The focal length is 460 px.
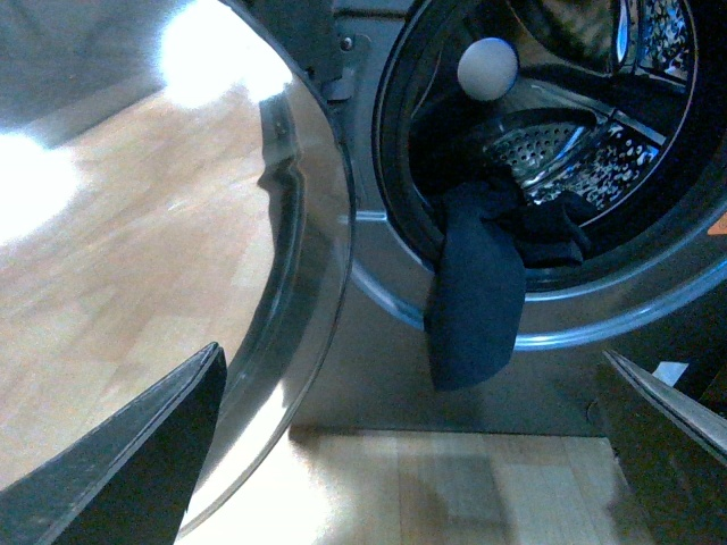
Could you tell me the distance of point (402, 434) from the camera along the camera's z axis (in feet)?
2.299

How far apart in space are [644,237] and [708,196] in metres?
0.072

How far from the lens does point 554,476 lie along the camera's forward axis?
65.8cm

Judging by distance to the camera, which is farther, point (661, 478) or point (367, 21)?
point (367, 21)

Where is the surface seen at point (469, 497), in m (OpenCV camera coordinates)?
(0.148, 0.304, 0.626)

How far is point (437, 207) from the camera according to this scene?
578mm

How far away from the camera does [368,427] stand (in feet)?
2.291

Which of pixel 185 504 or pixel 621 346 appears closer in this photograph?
pixel 185 504

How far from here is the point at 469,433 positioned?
70.6 cm

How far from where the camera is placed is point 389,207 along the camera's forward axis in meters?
0.478

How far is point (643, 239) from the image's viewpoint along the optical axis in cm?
52.2

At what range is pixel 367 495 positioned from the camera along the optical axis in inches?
24.51

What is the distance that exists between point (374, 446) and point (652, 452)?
0.641m

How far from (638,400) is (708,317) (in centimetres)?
59.6

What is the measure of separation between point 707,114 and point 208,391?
0.572m

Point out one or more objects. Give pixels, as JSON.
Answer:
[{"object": "open door", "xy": [205, 262]}]

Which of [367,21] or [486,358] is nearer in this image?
[367,21]

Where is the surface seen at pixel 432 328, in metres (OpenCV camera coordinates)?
(0.081, 0.058, 0.534)
